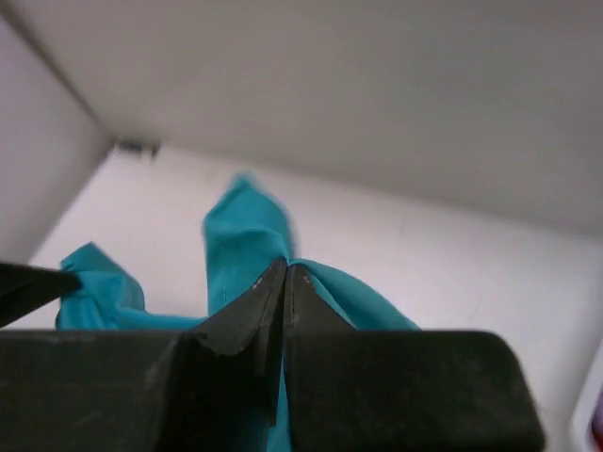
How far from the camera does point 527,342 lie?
47.8cm

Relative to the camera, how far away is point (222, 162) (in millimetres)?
725

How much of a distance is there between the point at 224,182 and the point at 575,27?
1.796 feet

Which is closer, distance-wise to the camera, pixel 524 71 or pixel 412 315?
pixel 524 71

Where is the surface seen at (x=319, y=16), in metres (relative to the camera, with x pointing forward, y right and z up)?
(0.406, 0.020, 0.239)

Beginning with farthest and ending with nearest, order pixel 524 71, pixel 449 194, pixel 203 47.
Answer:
pixel 449 194, pixel 203 47, pixel 524 71

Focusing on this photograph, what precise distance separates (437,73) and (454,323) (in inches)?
12.75

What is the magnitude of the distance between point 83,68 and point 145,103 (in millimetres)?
116

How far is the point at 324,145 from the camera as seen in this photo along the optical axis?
23.13 inches

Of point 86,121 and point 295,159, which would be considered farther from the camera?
point 86,121

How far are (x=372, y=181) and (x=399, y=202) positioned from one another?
2.25 inches

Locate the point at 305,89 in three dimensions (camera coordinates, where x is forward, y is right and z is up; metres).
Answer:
(0.503, 0.005, 0.194)

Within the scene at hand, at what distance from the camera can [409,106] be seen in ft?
1.530

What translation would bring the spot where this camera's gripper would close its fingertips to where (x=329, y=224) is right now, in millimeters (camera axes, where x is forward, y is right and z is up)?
(467, 52, 28)

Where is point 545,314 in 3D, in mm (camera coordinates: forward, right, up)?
(490, 326, -112)

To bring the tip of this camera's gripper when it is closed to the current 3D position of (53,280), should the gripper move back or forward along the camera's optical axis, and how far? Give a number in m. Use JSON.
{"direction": "forward", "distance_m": 0.188}

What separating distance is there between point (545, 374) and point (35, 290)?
1.892ft

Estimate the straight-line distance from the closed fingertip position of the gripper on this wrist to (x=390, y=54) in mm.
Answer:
359

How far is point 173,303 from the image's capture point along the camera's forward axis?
23.55 inches

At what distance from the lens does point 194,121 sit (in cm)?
65.5

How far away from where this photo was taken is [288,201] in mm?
654

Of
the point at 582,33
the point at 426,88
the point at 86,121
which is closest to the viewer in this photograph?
the point at 582,33

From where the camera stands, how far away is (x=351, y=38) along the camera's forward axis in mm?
415

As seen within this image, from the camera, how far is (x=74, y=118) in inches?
27.84

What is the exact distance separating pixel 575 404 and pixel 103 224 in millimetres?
791

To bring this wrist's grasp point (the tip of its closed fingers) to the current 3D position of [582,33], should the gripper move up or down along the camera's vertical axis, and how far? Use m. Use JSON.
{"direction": "up", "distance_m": 0.198}

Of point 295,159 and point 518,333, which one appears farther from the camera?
point 295,159
